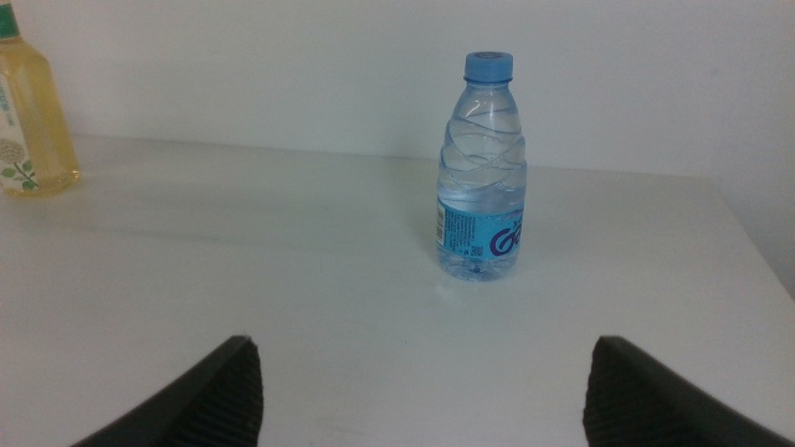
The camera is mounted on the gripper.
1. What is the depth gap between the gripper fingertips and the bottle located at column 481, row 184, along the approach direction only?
27.4 cm
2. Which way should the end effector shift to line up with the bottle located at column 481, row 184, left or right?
right
